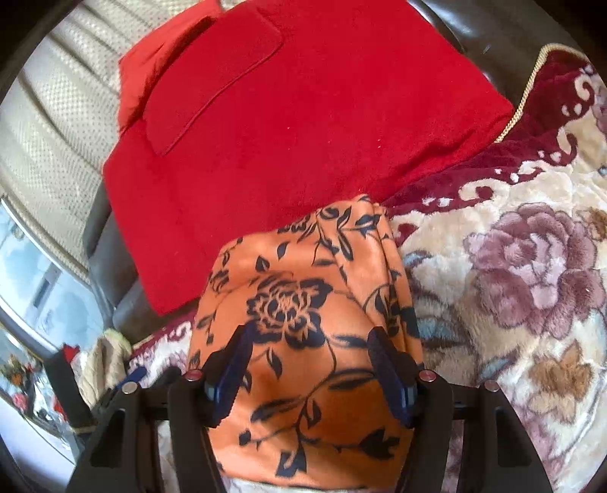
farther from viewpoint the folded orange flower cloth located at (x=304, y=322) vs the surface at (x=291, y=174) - the surface at (x=291, y=174)
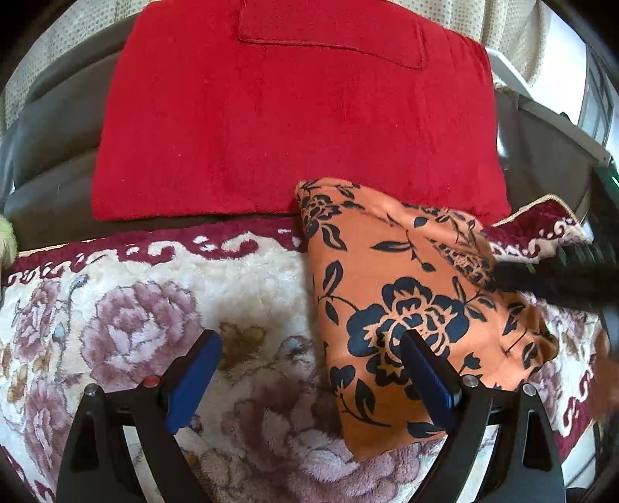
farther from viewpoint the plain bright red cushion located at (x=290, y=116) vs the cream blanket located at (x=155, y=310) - the plain bright red cushion
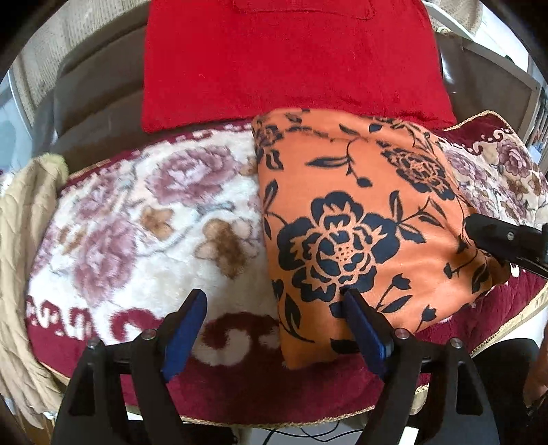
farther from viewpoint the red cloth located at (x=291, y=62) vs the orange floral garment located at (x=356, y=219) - the red cloth
